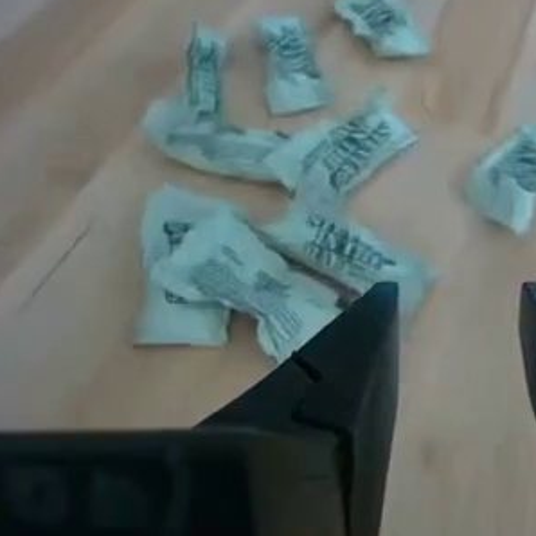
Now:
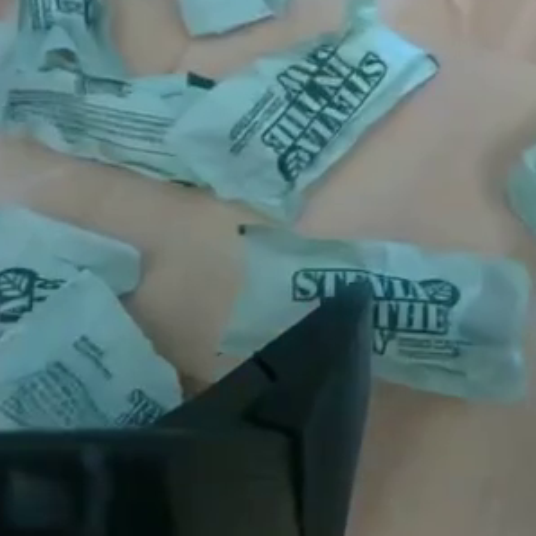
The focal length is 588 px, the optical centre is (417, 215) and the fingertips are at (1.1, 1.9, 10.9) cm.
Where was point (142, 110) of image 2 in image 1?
[253, 143]
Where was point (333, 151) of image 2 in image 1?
[362, 174]
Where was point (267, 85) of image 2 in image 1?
[323, 135]
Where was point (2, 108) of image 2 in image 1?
[165, 142]
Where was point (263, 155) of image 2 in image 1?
[322, 172]
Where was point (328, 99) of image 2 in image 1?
[358, 145]
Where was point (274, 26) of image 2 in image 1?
[323, 110]
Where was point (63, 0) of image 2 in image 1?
[206, 89]
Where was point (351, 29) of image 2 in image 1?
[370, 111]
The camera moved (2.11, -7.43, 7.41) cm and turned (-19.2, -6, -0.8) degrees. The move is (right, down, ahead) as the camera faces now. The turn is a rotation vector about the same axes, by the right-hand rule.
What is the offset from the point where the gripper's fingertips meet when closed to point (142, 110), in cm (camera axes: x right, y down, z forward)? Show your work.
Match in image 1: (253, 143)
Lens distortion: small
With the camera's turn undone = (253, 143) rotated by (19.2, 6, 0.8) degrees = (307, -72)
Shift in y = -72 − 110 = -182 px
Pixels from centre = -72 − 215 = -287 px
Depth = (focal length × move down − pixels from centre × move ahead) / shift = (588 × (-7.43) − (-287) × 7.41) / (-182) = (-4368.84 − (-2126.67)) / (-182) = -2242.17 / (-182) = 12.3 cm
Right of the camera = (x − centre x) × depth / focal length = (142 − 417) × 12.3 / 588 = -5.8 cm
Down from the camera = (y − centre y) × depth / focal length = (110 − 215) × 12.3 / 588 = -2.2 cm
From the fingertips = (right, down, depth) − fingertips = (-5.8, -2.2, 12.3) − (1.1, 1.9, 10.9) = (-6.9, -4.1, 1.4) cm
Is that point where the fingertips would close? no
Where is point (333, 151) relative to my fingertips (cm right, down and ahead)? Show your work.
Match in image 1: (362, 174)
Lens distortion: small
With the camera's turn undone = (362, 174) rotated by (19.2, 6, 0.8) degrees = (424, -37)
Shift in y = -37 − 151 = -188 px
Pixels from centre = -37 − 215 = -252 px
Depth = (focal length × move down − pixels from centre × move ahead) / shift = (588 × (-7.43) − (-252) × 7.41) / (-188) = (-4368.84 − (-1867.32)) / (-188) = -2501.52 / (-188) = 13.3 cm
Right of the camera = (x − centre x) × depth / focal length = (333 − 417) × 13.3 / 588 = -1.9 cm
Down from the camera = (y − centre y) × depth / focal length = (151 − 215) × 13.3 / 588 = -1.4 cm
From the fingertips = (right, down, depth) − fingertips = (-1.9, -1.4, 13.3) − (1.1, 1.9, 10.9) = (-3.0, -3.3, 2.4) cm
Is that point where the fingertips would close? no
